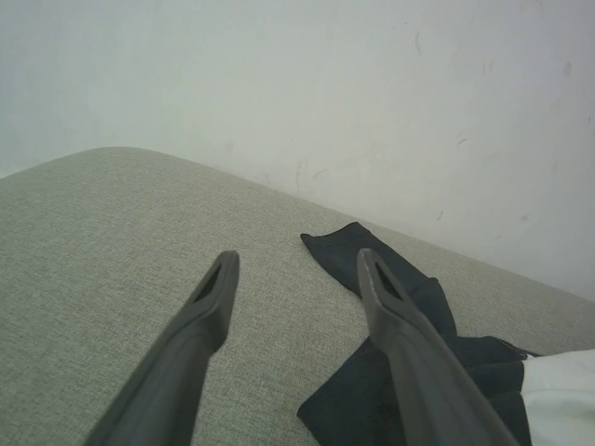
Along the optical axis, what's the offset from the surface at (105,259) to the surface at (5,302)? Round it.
-0.05m
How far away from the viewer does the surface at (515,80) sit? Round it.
0.40m
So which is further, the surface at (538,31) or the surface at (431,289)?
the surface at (538,31)
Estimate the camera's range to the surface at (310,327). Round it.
0.22m
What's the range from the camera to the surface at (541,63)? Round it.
0.38m
